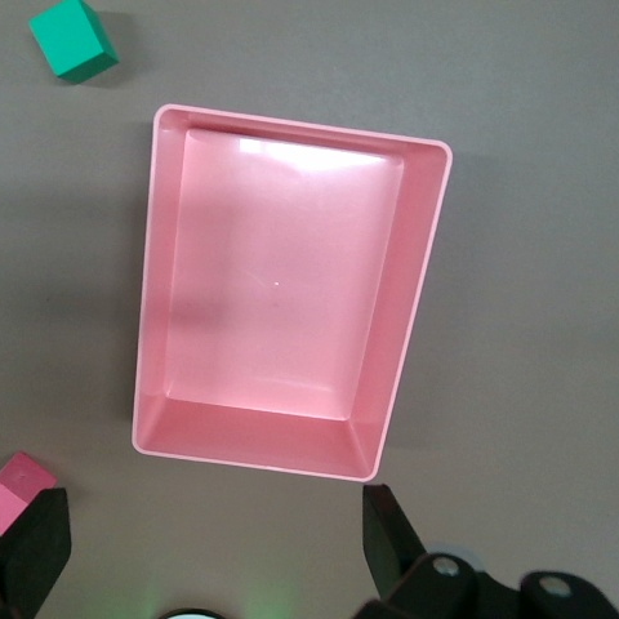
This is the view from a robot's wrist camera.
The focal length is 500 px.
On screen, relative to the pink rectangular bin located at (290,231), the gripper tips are lower.
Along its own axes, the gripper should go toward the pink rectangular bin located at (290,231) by 57 mm right and 101 mm up.
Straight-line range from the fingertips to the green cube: 424 mm.
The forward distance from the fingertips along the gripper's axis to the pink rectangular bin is 369 mm.
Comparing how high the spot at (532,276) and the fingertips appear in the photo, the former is higher.
